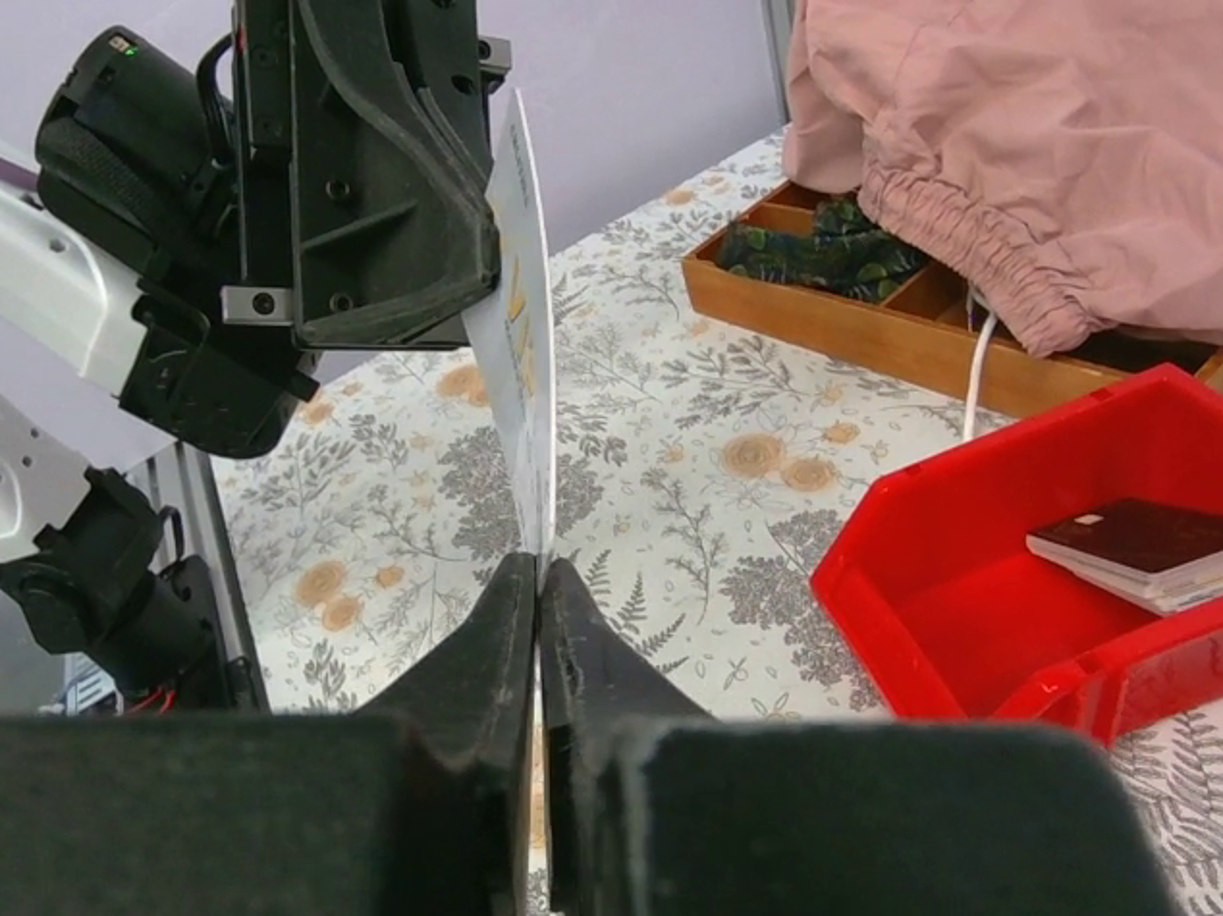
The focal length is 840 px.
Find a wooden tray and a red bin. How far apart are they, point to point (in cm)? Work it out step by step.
Wooden tray: pixel (907, 338), depth ≈ 50.1 cm
Red bin: pixel (988, 637), depth ≈ 38.4 cm
Difference across the image ≈ 15.8 cm
Depth difference = 50.1 - 38.4 = 11.7 cm
Distance = sqrt(difference across the image^2 + depth difference^2) = sqrt(15.8^2 + 11.7^2) = 19.7 cm
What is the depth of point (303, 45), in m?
0.213
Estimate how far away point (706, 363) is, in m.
0.610
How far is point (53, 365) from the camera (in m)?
0.720
